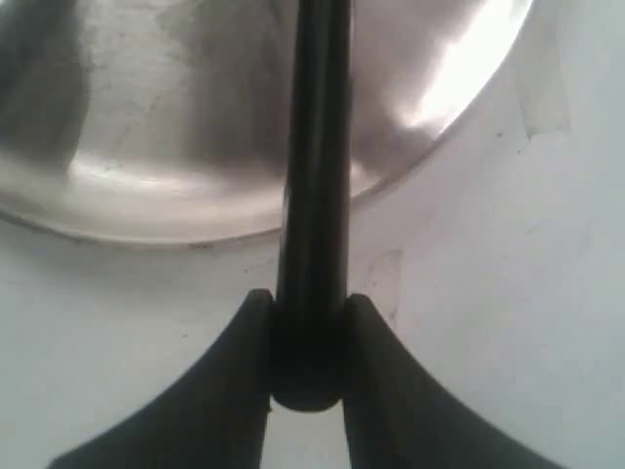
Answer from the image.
> Okay, the spot at <318, 286> versus the spot at <30, 58>: which one's closer to the camera?
the spot at <318, 286>
> Please report the distance between the lens and the spot at <544, 37>. [inches]
around 7.7 inches
> Say the depth of the spot at <373, 113>. [inches]
around 7.0 inches
> Estimate the camera's range to the spot at <261, 150>. [inches]
around 6.9 inches
